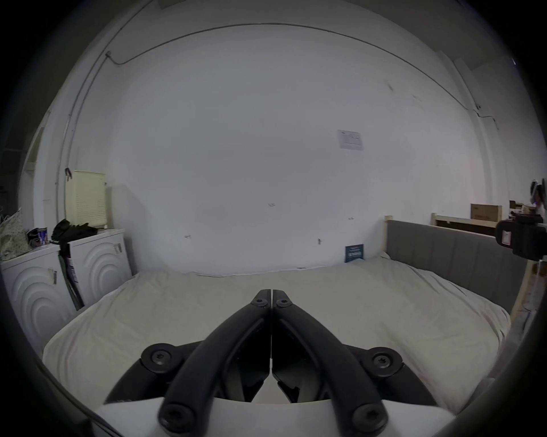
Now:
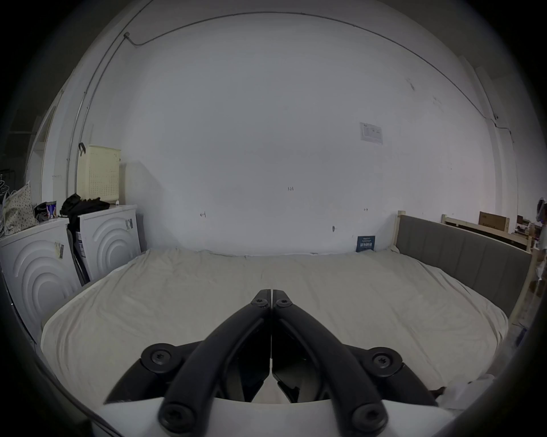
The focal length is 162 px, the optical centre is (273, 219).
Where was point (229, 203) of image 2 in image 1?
[212, 223]
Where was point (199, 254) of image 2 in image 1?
[186, 276]
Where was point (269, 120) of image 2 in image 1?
[246, 137]
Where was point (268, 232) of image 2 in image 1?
[253, 250]
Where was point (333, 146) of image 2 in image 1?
[312, 158]
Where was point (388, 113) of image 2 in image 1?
[367, 118]
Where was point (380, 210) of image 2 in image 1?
[366, 218]
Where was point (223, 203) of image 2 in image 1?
[206, 224]
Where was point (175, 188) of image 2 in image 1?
[159, 211]
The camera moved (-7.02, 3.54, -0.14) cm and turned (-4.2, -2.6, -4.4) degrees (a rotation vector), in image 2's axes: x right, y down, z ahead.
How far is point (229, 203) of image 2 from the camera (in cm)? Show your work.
In image 1: (212, 223)
Lens distortion: small
With the camera's turn undone = (212, 223) rotated by (4.2, 2.6, 4.4) degrees = (220, 207)
Shift in x = 220 - 229 = -9 px, too small to triangulate
Estimated depth: about 114.6 cm
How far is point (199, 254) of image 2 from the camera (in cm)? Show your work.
In image 1: (186, 276)
Lens distortion: too large to triangulate
Estimated depth: about 102.4 cm
